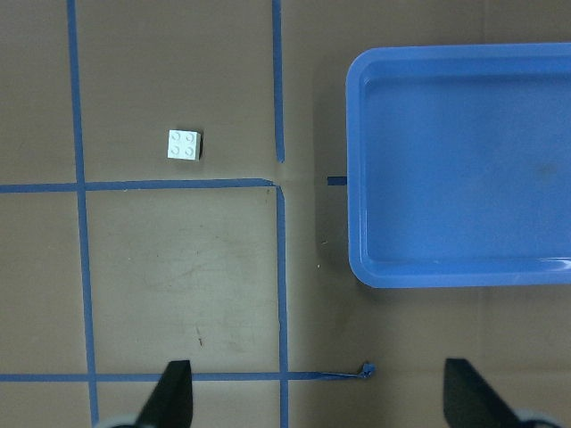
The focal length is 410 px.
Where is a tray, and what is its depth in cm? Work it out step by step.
Pixel: (459, 129)
Opposite edges: (458, 46), (462, 286)
Size in pixels = √((462 - 458)² + (286 - 46)²) = 240 px
Actual size ≈ 26.3 cm
Distance = focal length · actual size / size in pixels = 410 · 26.3 / 240 = 44.9 cm
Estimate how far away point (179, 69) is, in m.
0.488
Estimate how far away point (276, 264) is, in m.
0.504
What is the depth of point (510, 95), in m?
0.477
